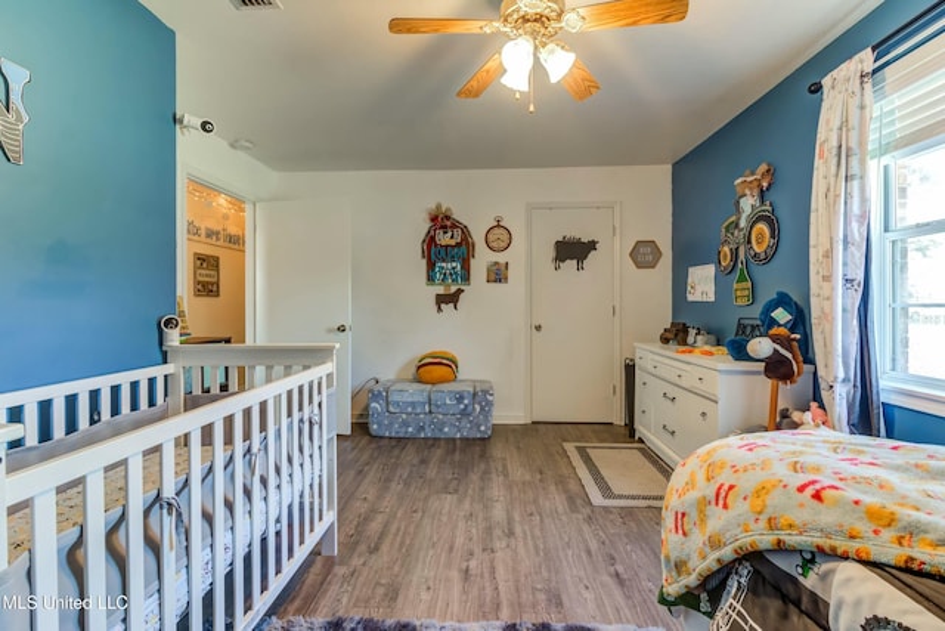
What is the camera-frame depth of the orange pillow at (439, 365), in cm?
349.4
